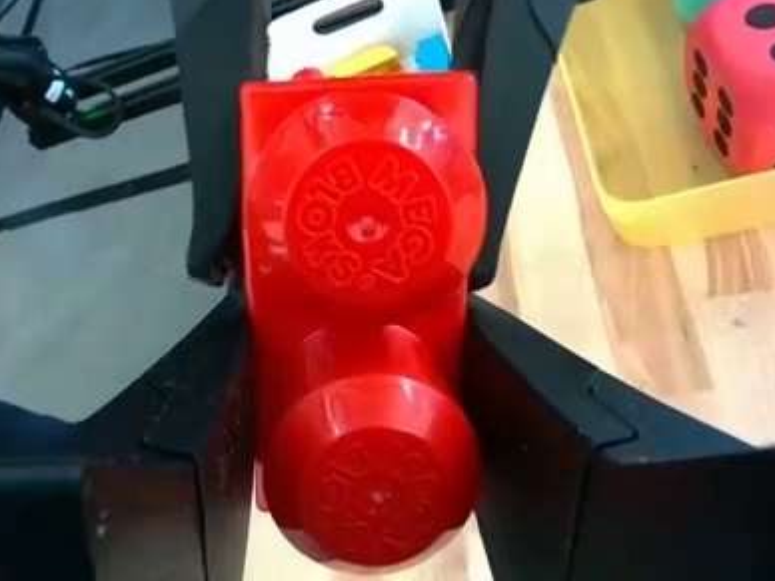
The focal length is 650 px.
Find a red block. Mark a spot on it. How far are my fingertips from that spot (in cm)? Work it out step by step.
Where the fingertips would meet: pixel (363, 328), depth: about 10.9 cm
Red block: pixel (364, 190), depth: about 6.9 cm
Ahead = object depth - fingertip depth = 6.9 - 10.9 = -4.0 cm
Right of the fingertips: about -0.4 cm
Down from the fingertips: about -2.1 cm
Total distance = sqrt(ahead^2 + right^2 + down^2) = sqrt((-4.0)^2 + (-0.4)^2 + (-2.1)^2) = 4.5 cm
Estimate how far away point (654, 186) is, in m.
0.386
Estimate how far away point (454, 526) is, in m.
0.073
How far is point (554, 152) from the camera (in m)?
0.429
